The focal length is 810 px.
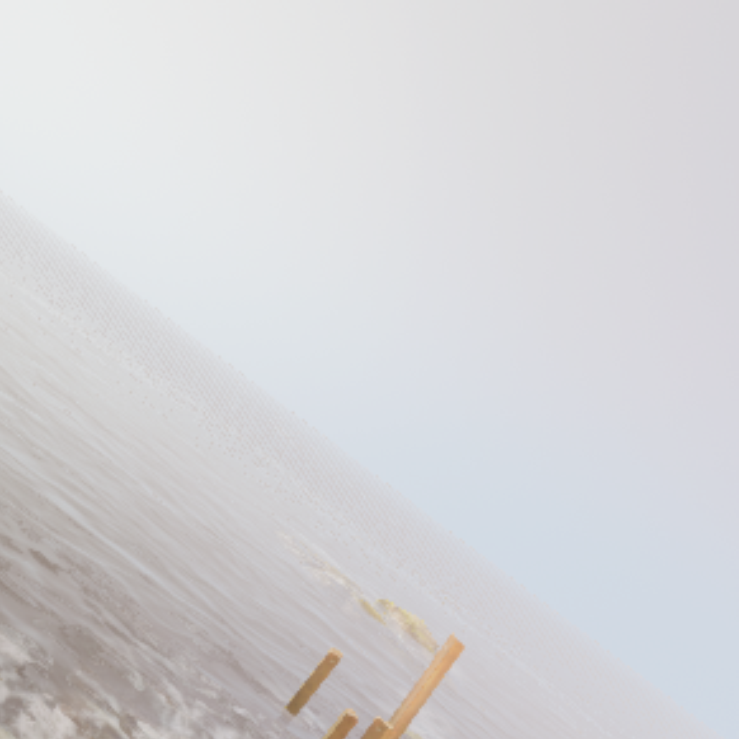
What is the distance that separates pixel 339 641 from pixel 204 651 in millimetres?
17490

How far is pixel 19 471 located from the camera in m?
29.6

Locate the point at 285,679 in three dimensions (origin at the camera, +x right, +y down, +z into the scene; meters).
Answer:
(-3.39, 11.23, 31.46)

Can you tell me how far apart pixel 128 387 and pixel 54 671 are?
60680mm

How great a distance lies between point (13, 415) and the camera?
1425 inches

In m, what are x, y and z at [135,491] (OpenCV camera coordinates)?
(-11.98, 6.02, 40.53)

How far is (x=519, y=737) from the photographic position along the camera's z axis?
189 ft

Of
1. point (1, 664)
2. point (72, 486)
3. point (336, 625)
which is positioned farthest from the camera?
point (336, 625)

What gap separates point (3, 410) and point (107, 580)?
43.4 feet

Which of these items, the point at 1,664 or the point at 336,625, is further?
the point at 336,625

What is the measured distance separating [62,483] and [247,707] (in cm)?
1202

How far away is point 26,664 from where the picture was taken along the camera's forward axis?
18059 mm

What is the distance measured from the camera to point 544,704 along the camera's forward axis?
8579cm

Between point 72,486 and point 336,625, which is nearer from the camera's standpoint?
point 72,486

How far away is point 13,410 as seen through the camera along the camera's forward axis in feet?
121

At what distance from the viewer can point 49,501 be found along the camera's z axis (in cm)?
2909

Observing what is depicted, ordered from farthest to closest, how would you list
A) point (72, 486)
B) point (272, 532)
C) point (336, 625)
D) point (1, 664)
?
point (272, 532), point (336, 625), point (72, 486), point (1, 664)

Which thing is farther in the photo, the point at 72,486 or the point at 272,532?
the point at 272,532

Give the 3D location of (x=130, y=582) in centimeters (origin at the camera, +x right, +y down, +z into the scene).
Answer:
(-836, 721, 2797)

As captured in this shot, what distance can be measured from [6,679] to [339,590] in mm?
38094

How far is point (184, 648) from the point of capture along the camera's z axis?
26298 mm

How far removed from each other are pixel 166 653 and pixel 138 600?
2.82m

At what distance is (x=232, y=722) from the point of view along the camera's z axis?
79.0 feet
